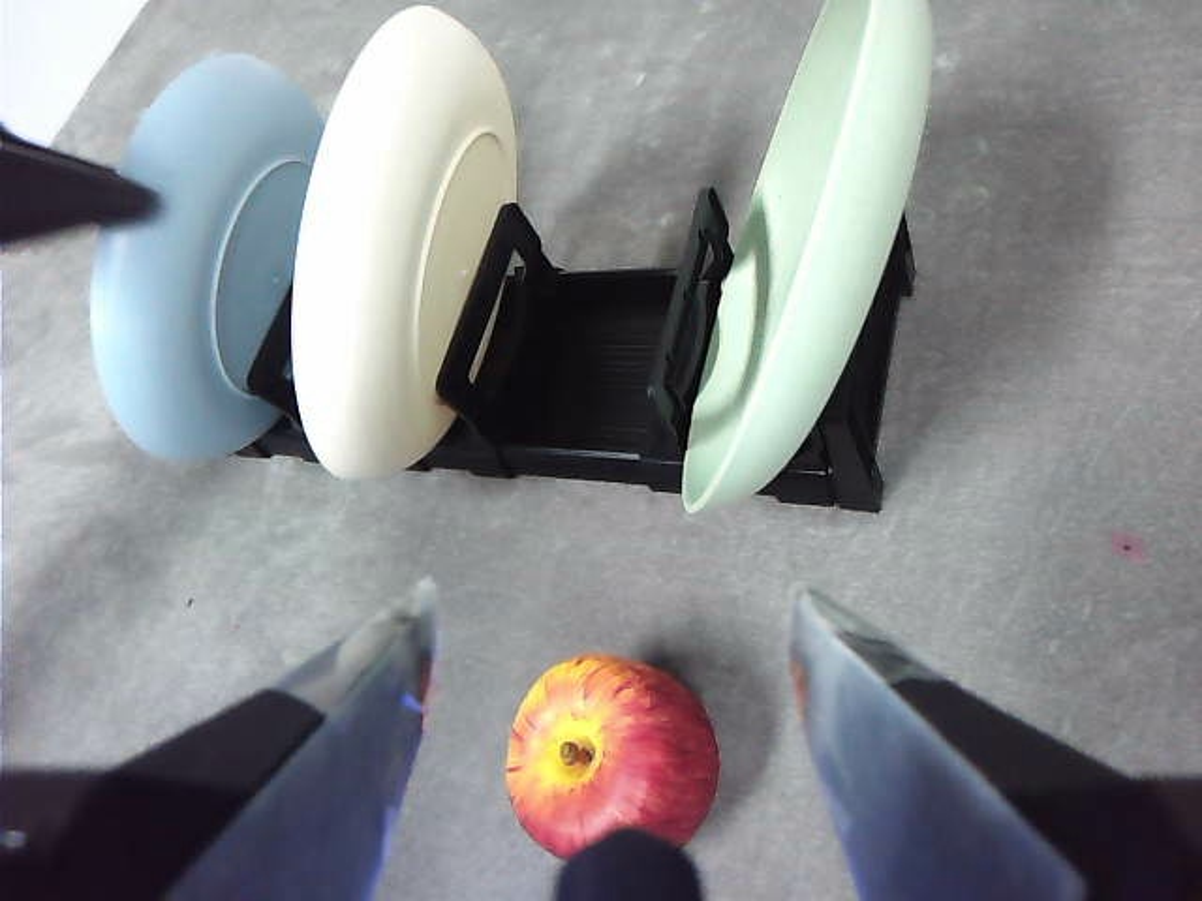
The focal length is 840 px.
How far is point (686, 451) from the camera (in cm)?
35.9
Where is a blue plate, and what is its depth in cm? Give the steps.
Pixel: (190, 282)
Edge pixels: (169, 456), (228, 57)
Apparent span = sqrt((228 - 169)**2 + (456 - 57)**2) = 403 px
Physical span ~ 17.7 cm
Distance from the camera = focal length * physical span / apparent span = 840 * 17.7 / 403 = 36.9 cm
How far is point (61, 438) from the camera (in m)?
0.591
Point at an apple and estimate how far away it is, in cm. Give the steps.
Pixel: (611, 740)
Edge pixels: (508, 763), (715, 740)
Apparent span = sqrt((715 - 508)**2 + (763 - 740)**2) = 208 px
Physical span ~ 7.1 cm
Distance from the camera = focal length * physical span / apparent span = 840 * 7.1 / 208 = 28.7 cm
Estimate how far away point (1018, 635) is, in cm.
30.0
